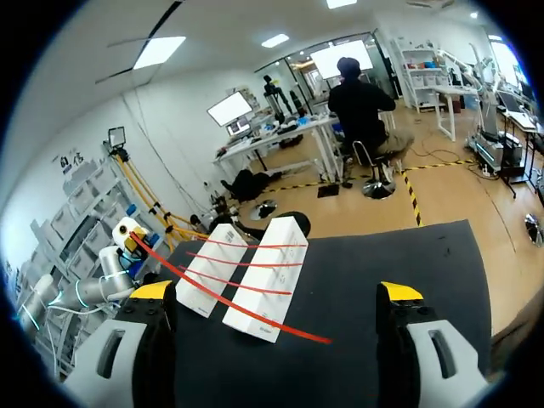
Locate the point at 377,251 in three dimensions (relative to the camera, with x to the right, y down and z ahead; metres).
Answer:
(0.235, 0.099, 0.360)

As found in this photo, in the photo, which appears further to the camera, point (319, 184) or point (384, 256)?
point (319, 184)

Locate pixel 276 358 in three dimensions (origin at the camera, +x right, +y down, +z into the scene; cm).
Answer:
(0.0, 30.5, 27.0)

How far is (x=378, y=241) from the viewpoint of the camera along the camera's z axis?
37.6cm

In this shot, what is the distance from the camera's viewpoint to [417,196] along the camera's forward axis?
1.255 meters

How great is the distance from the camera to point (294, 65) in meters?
4.135

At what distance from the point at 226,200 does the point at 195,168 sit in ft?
2.552

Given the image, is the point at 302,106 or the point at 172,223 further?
the point at 302,106

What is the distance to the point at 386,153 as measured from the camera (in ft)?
3.987

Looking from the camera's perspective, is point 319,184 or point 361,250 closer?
point 361,250

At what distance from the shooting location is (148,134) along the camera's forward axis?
2041 mm

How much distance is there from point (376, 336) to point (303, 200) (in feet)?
6.020

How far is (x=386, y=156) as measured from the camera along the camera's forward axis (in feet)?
4.183

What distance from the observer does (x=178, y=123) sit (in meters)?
2.524

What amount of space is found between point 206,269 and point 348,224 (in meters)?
1.308

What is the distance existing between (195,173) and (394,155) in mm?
2860

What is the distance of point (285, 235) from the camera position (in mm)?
388

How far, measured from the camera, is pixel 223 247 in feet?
1.634

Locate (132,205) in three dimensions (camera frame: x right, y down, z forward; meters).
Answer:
(-1.690, -0.035, 1.599)

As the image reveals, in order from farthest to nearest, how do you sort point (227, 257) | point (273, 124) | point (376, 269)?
point (273, 124) → point (227, 257) → point (376, 269)

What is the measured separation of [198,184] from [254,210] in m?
1.212

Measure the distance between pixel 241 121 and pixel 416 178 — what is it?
7.735 ft

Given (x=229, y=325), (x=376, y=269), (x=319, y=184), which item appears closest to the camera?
(x=229, y=325)
